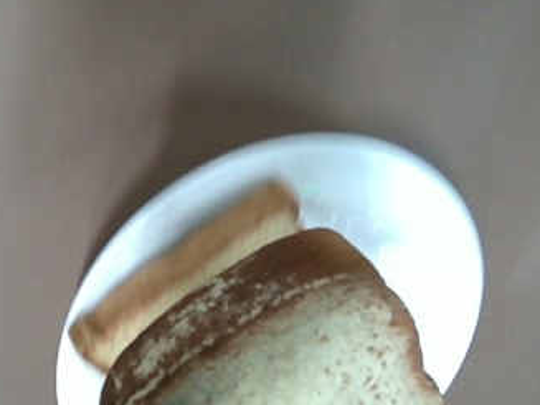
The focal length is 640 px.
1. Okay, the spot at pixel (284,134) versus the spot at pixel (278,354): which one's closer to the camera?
The spot at pixel (278,354).
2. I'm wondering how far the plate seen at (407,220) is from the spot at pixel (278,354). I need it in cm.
17.5 cm.
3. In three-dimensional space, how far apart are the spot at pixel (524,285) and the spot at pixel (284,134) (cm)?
19.6 cm.
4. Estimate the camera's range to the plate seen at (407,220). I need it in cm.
32.6 cm.
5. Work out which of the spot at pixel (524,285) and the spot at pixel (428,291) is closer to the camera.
The spot at pixel (428,291).
